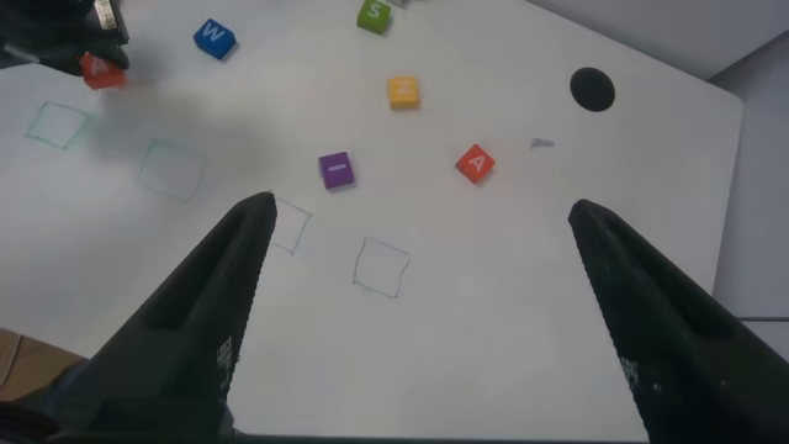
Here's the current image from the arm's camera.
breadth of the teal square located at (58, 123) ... 4.5 centimetres
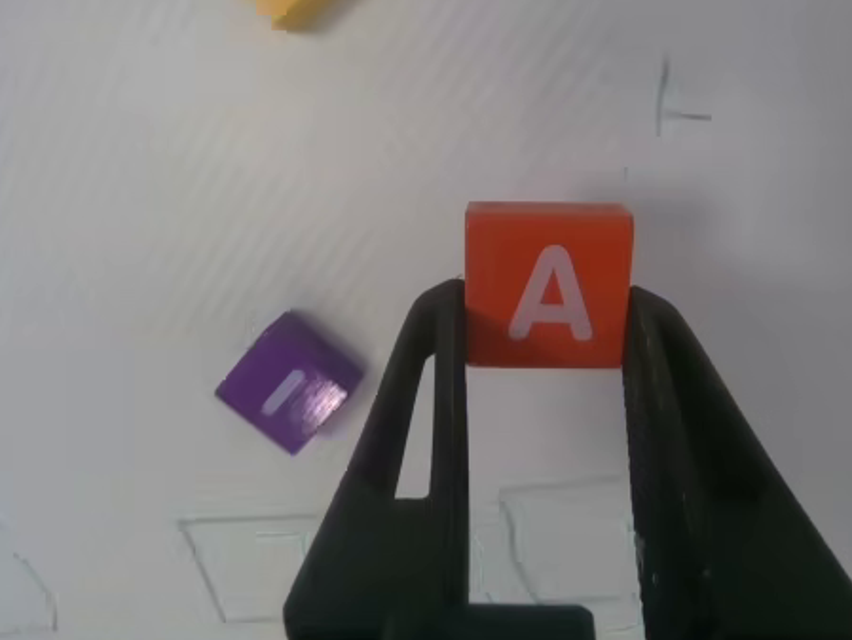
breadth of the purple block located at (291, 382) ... 2.8 centimetres
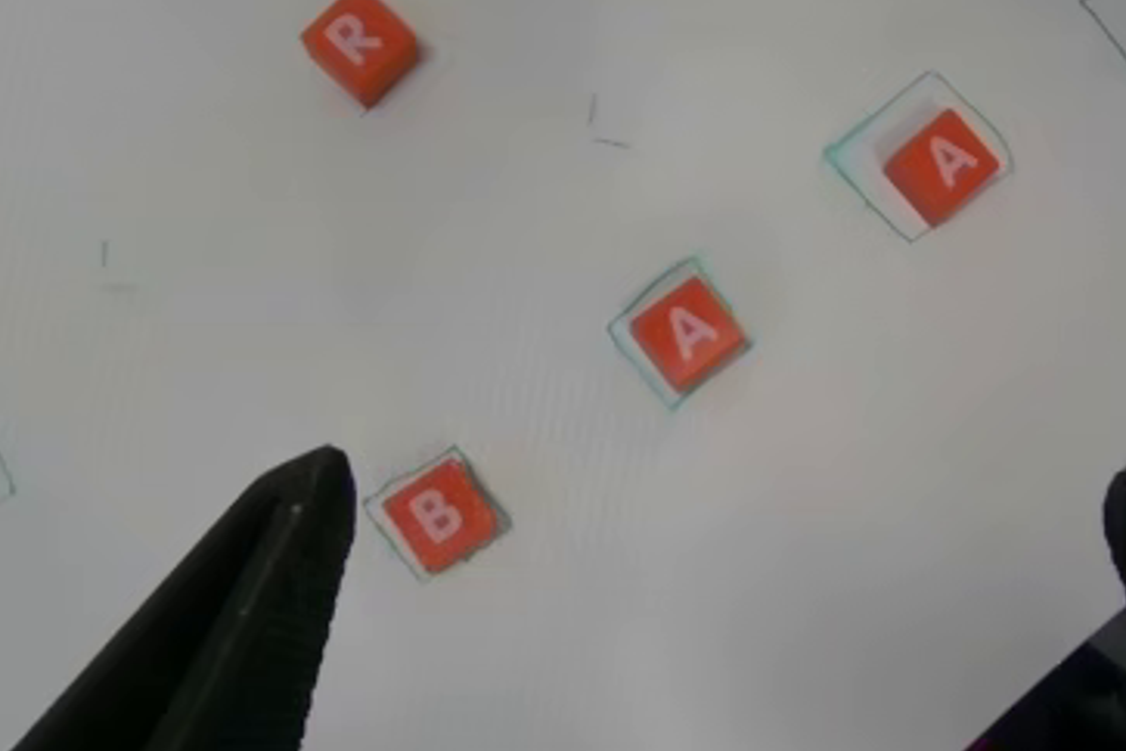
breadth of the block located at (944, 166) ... 3.3 centimetres
